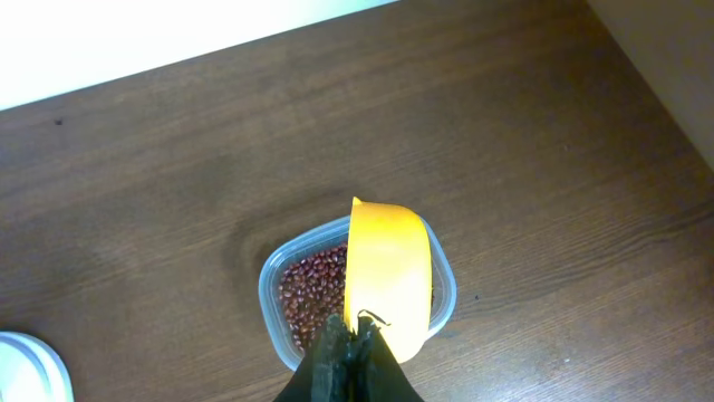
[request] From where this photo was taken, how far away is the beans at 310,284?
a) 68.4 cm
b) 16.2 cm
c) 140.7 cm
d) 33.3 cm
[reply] d
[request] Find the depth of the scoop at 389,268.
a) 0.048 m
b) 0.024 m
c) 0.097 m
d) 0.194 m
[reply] c
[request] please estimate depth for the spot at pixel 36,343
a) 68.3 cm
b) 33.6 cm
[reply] b
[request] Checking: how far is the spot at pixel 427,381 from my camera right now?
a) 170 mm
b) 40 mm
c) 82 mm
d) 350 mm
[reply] d
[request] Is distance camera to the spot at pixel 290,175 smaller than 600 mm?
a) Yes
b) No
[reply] a
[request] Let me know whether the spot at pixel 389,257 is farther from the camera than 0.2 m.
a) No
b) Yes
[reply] a
